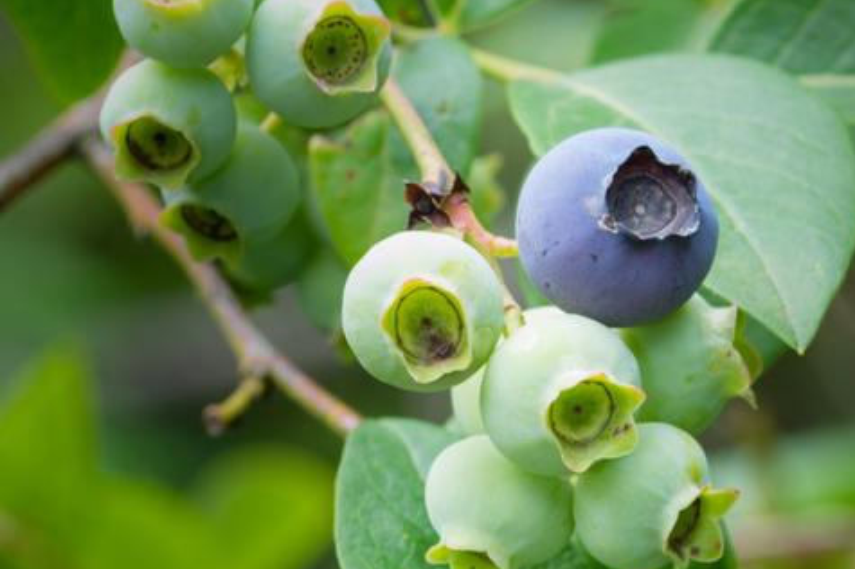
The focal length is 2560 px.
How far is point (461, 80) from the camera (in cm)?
22.7
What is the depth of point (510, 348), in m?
0.189
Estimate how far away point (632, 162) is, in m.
0.196
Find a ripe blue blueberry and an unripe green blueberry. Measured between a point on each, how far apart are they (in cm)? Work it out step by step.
Ripe blue blueberry: at (616, 227), depth: about 19.0 cm
Unripe green blueberry: at (560, 393), depth: about 18.6 cm
Gap in the image plane: about 1.3 cm
Depth gap = 19.0 - 18.6 = 0.4 cm
Distance = sqrt(gap in the image plane^2 + depth gap^2) = sqrt(1.3^2 + 0.4^2) = 1.4 cm
